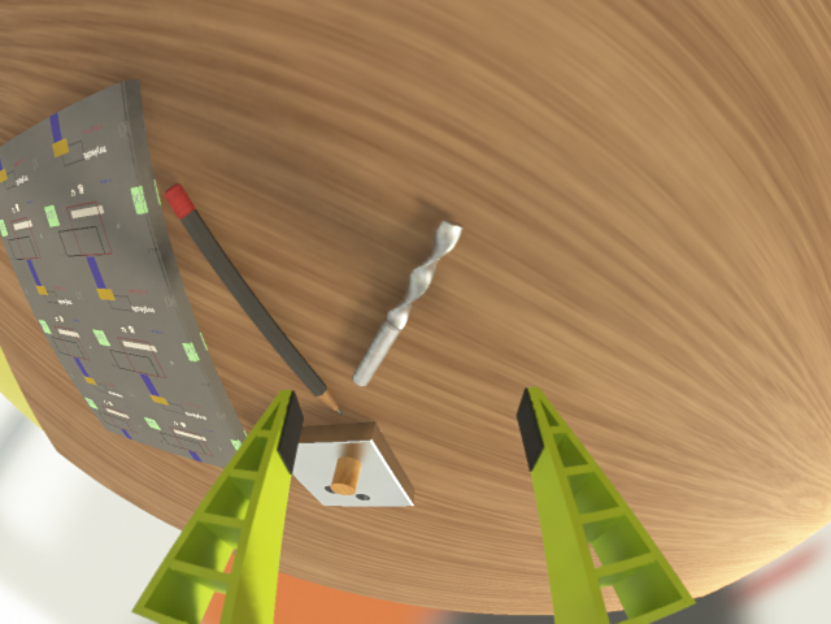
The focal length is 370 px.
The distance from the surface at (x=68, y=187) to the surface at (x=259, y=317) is 11 centimeters.
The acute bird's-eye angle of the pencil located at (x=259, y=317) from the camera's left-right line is 64°.
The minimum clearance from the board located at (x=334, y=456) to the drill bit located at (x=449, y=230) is 3 centimeters.
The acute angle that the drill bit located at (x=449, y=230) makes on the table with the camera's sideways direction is 63°.
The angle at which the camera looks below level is 55°.
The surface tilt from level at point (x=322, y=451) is 0°.
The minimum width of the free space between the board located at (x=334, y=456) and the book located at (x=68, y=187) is 2 centimeters.
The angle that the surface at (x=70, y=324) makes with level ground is 0°.
